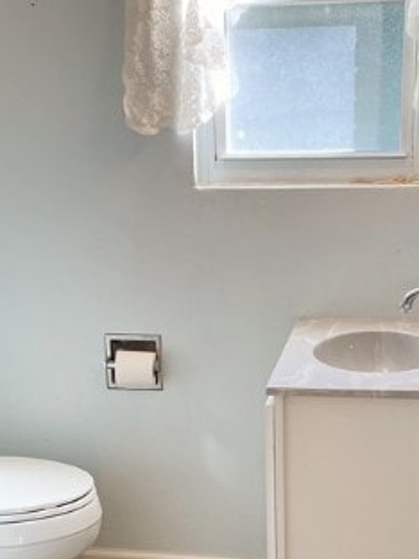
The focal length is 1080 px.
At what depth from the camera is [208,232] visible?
117 inches

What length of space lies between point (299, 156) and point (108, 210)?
1.77 ft

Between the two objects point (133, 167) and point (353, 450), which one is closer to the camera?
point (353, 450)

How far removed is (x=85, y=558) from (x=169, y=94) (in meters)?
1.39

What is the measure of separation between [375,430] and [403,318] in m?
0.63

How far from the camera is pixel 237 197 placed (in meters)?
2.93

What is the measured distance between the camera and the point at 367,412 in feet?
7.59

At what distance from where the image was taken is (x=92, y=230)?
3.04 m

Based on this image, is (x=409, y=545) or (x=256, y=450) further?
(x=256, y=450)

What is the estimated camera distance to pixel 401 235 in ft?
9.41

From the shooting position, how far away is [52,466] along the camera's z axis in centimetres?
293

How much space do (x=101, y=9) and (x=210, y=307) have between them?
32.3 inches

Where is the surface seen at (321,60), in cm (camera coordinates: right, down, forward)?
(29, -56, 292)

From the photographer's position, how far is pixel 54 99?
3.00m

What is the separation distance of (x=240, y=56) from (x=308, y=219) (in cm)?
46

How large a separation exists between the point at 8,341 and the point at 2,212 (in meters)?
0.37

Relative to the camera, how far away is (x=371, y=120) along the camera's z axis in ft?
9.58

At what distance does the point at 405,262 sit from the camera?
2.88m

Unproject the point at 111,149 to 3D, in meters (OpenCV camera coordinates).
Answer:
(-0.26, -0.34, 2.99)

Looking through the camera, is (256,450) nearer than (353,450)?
No

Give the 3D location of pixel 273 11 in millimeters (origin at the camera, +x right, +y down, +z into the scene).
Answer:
(164, -683, 2915)
